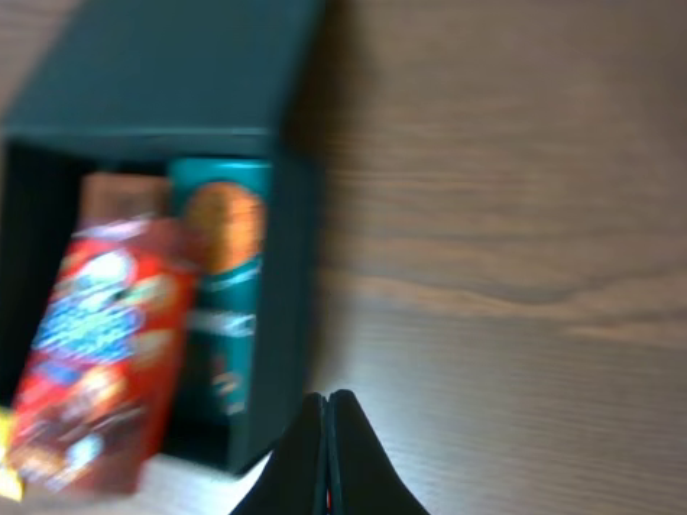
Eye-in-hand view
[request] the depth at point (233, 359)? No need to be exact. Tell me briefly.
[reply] The picture puts point (233, 359) at a depth of 28 cm.
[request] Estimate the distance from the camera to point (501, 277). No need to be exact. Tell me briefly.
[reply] From the lens, point (501, 277) is about 28 cm away.
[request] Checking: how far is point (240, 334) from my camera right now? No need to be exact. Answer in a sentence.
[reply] In this image, the depth of point (240, 334) is roughly 28 cm.
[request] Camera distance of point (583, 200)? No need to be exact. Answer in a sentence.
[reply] Seen from the camera, point (583, 200) lies at a depth of 27 cm.
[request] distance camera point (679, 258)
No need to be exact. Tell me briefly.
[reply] The distance between the lens and point (679, 258) is 25 cm.
